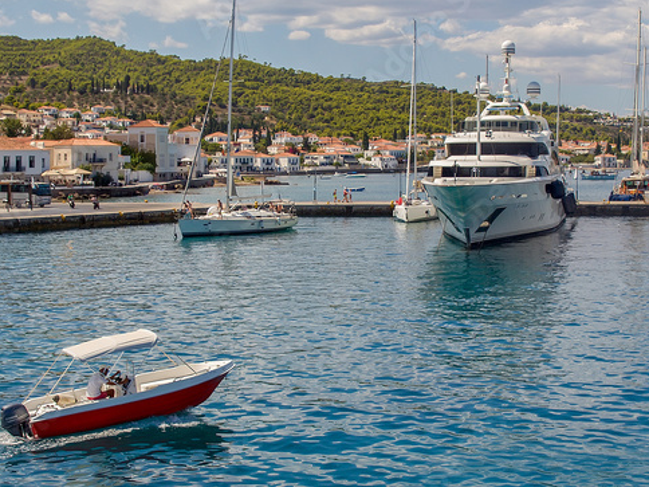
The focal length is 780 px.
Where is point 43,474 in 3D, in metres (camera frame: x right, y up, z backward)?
(-5.09, -4.19, -14.47)

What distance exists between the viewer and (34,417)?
51.6 feet

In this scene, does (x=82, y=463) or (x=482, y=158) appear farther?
(x=482, y=158)

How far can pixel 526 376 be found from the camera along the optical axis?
67.6ft

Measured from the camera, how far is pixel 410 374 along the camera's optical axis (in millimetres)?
20870

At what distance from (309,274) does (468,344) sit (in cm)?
1592

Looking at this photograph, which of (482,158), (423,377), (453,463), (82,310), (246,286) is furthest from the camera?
(482,158)

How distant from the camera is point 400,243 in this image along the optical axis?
52734 millimetres

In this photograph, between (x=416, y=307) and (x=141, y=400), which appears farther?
(x=416, y=307)

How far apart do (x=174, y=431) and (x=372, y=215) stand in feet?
190

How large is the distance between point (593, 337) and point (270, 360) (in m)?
10.6

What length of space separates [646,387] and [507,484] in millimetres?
7553

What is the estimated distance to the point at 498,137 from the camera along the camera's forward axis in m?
53.1

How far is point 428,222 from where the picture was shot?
2685 inches

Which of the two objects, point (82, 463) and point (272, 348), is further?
point (272, 348)

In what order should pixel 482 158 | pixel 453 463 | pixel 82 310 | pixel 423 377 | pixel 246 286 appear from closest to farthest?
pixel 453 463 < pixel 423 377 < pixel 82 310 < pixel 246 286 < pixel 482 158

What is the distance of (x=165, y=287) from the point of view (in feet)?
115

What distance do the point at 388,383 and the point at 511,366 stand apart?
3811 millimetres

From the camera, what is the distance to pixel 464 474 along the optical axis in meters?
14.3

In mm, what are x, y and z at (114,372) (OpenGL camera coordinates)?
(-4566, -2809, -17300)

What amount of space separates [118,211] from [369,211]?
22847 millimetres

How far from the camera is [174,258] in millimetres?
45853

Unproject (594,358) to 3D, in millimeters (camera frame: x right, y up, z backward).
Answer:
(7805, -3326, -22347)
